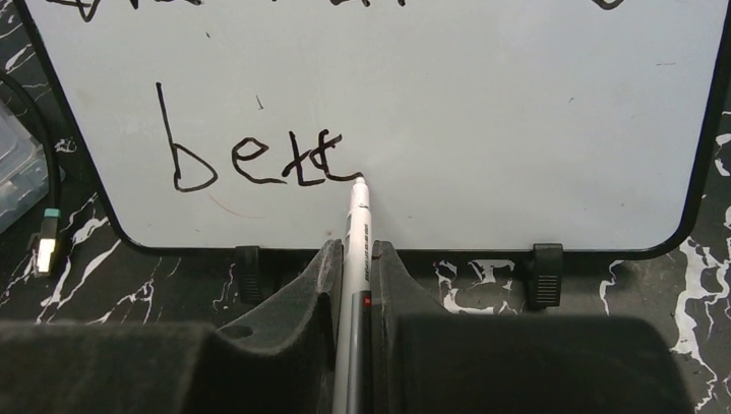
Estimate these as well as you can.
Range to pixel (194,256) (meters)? I'd estimate 0.254 m.
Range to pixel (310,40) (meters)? I'd estimate 0.183 m.
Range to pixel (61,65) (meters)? I'd estimate 0.213 m.
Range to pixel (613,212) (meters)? I'd estimate 0.190 m.
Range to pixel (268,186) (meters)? I'd estimate 0.221 m.
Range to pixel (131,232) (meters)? I'd estimate 0.256 m.
